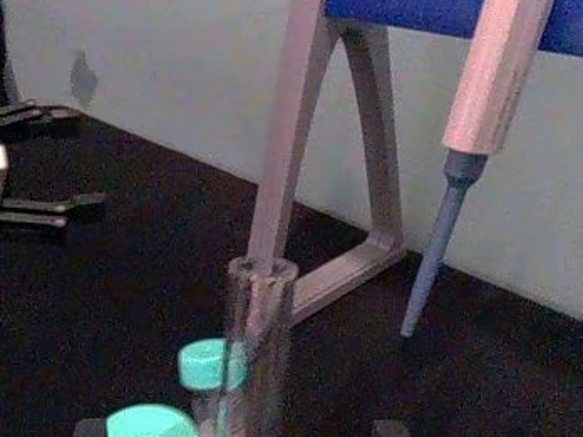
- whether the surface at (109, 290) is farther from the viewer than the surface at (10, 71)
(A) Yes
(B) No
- B
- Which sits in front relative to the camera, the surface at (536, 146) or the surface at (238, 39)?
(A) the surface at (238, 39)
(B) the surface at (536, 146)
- B
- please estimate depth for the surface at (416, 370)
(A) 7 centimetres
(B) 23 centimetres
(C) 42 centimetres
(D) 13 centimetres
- C
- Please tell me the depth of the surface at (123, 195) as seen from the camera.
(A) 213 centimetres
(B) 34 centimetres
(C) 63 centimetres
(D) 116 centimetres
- C
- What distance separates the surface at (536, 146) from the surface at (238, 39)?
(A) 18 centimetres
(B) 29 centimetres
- B
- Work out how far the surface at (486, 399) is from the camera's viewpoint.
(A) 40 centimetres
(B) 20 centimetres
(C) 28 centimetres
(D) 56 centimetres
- A
